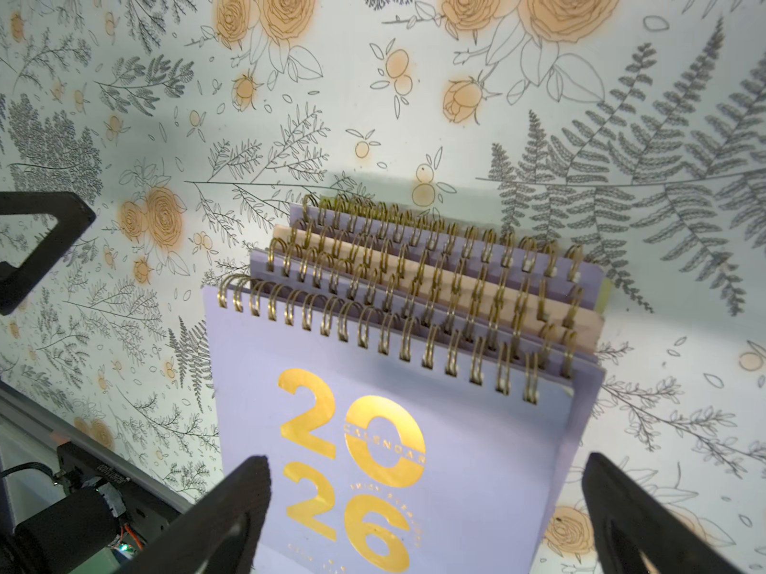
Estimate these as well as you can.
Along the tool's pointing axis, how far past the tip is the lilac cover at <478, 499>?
About 0.8 cm
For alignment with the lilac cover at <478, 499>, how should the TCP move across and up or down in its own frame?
Right: 2.0 cm, down: 2.4 cm
